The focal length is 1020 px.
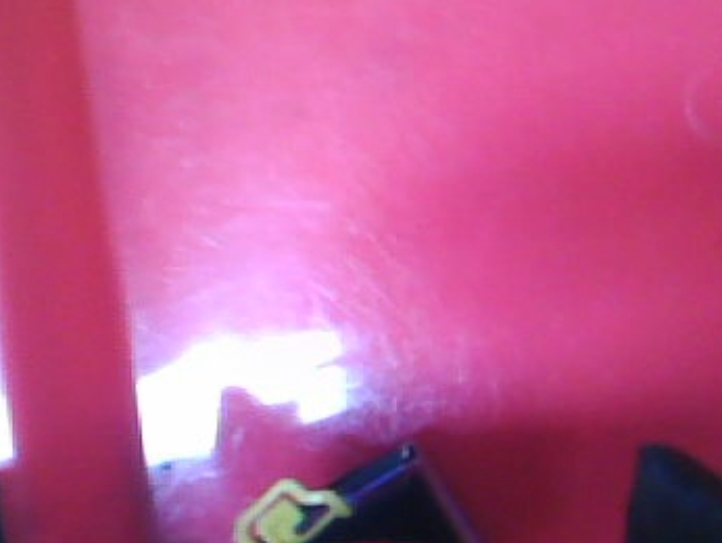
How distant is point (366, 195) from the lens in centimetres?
18.3

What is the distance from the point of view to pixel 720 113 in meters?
0.179

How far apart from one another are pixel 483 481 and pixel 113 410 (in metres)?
0.066

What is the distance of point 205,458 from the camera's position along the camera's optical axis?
7.21 inches

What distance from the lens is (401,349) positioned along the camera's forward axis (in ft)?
0.594

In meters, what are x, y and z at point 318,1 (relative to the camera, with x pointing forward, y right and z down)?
(0.184, -0.008, -0.049)

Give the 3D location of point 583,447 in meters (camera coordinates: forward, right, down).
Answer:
(0.178, 0.038, 0.030)

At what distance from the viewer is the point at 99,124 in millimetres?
187

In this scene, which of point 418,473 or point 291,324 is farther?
point 291,324

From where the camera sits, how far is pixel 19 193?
169 millimetres

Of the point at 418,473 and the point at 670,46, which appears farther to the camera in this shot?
the point at 670,46

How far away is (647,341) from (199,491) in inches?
3.24

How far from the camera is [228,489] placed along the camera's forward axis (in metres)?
0.183

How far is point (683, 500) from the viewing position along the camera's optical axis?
10.1 cm

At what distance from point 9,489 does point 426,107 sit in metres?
0.094

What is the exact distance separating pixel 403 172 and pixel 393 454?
0.049 metres

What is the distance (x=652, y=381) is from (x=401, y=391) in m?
0.042

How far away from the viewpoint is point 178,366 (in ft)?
0.604

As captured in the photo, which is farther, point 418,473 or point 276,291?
point 276,291

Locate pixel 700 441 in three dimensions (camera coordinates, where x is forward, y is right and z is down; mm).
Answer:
(177, 57, 29)

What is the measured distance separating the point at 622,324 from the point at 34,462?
0.100 meters
